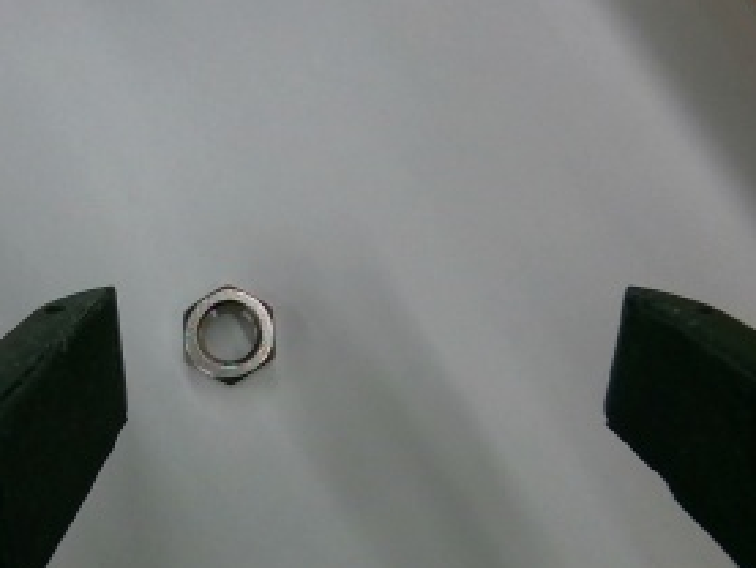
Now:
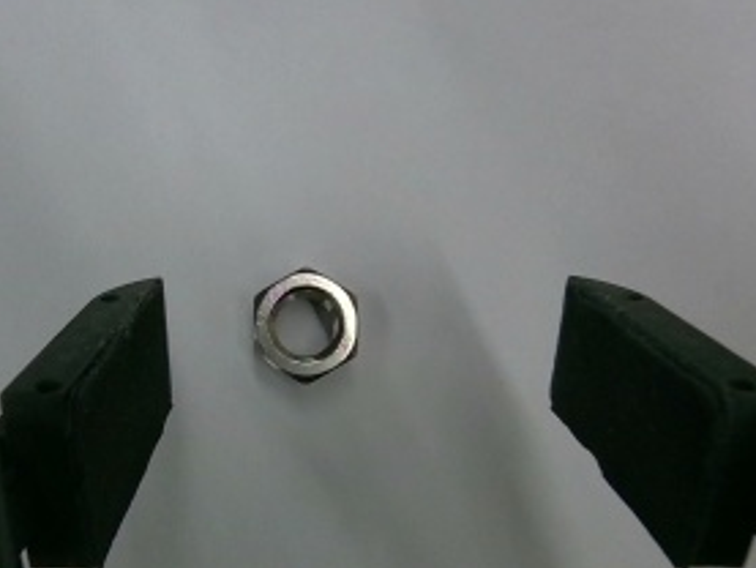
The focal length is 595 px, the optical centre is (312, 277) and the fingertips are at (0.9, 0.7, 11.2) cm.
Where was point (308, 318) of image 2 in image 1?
[232, 327]
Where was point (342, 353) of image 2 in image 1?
[261, 357]
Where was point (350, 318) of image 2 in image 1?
[267, 326]
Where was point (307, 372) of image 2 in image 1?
[231, 375]
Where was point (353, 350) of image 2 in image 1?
[271, 354]
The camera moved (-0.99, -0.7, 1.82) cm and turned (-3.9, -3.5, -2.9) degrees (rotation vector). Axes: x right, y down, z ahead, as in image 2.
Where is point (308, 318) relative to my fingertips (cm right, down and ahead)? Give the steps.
Match in image 1: (232, 327)
Lens distortion: small
Without the rotation = (232, 327) rotated by (3.9, 3.5, 2.9) degrees = (268, 283)
Parallax in x = 268 - 308 = -40 px
Pixels from centre = 268 - 312 = -44 px
Depth = (focal length · move right - pixels from centre · move ahead) / parallax = (595 · (-0.99) - (-44) · 1.82) / (-40) = (-589.05 - (-80.08)) / (-40) = -508.97 / (-40) = 12.7 cm
Right of the camera = (x - centre x) · depth / focal length = (308 - 312) · 12.7 / 595 = -0.1 cm
Down from the camera = (y - centre y) · depth / focal length = (318 - 277) · 12.7 / 595 = 0.9 cm
Offset = (right, down, depth) - fingertips = (-0.1, 0.9, 12.7) - (0.9, 0.7, 11.2) = (-1.0, 0.2, 1.5) cm
If I closed now, would that point be between the fingertips? maybe
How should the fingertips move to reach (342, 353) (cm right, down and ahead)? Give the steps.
Match in image 1: (261, 357)
Lens distortion: small
Without the rotation = (261, 357) rotated by (3.9, 3.5, 2.9) degrees = (295, 314)
Parallax in x = 295 - 342 = -47 px
Pixels from centre = 295 - 312 = -17 px
Depth = (focal length · move right - pixels from centre · move ahead) / parallax = (595 · (-0.99) - (-17) · 1.82) / (-47) = (-589.05 - (-30.94)) / (-47) = -558.11 / (-47) = 11.9 cm
Right of the camera = (x - centre x) · depth / focal length = (342 - 312) · 11.9 / 595 = 0.6 cm
Down from the camera = (y - centre y) · depth / focal length = (353 - 277) · 11.9 / 595 = 1.5 cm
Offset = (right, down, depth) - fingertips = (0.6, 1.5, 11.9) - (0.9, 0.7, 11.2) = (-0.3, 0.8, 0.7) cm
If I closed now, would that point be between the fingertips? maybe
